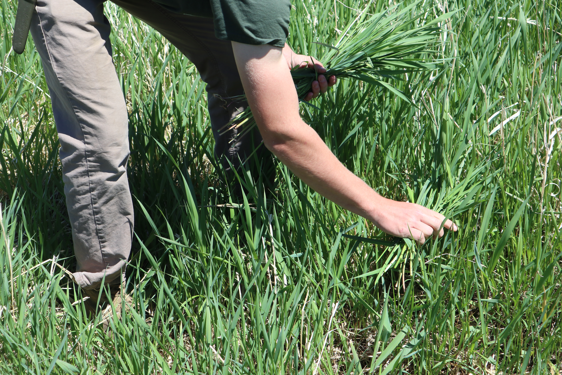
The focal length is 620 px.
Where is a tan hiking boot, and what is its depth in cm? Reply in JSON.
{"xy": [105, 303], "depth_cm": 155.9}
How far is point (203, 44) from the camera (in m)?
1.54
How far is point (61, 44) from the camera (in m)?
1.26
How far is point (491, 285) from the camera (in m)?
1.31
